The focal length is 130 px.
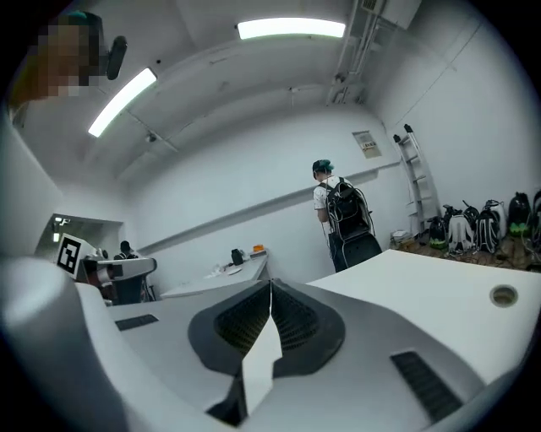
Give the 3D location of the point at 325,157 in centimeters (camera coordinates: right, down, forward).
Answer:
(86.3, -91.8, 182.5)

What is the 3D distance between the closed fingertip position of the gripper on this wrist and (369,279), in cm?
51.7

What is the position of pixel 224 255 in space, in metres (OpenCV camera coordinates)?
(-0.725, 0.621, 1.872)

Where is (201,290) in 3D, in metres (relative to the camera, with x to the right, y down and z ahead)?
(-0.567, 0.617, 0.881)

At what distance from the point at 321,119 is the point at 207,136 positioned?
2113 millimetres

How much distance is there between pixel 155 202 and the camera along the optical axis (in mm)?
1948

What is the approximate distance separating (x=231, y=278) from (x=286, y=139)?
2093 mm

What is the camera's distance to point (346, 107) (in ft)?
6.28

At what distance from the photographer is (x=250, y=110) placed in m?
1.81

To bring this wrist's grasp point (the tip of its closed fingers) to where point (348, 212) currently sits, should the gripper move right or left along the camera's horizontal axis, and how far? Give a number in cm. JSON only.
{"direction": "right", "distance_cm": 63.5}

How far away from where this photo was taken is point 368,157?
1771mm

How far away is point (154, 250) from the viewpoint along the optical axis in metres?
1.94

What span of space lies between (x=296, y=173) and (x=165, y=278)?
3.03 metres

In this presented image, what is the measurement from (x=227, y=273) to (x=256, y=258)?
52.2 centimetres

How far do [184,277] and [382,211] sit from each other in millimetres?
3534

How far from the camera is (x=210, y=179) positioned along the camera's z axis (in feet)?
6.27

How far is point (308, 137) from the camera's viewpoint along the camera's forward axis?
188.1 centimetres

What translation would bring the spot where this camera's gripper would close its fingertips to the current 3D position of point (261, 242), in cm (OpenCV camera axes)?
(-13.4, 35.1, 175.3)

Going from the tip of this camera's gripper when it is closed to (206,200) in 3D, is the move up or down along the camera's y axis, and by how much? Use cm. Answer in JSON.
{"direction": "up", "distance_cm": 29.0}

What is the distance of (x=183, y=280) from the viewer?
1.86m

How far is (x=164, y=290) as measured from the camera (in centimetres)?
186.1

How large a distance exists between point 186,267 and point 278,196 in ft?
6.45
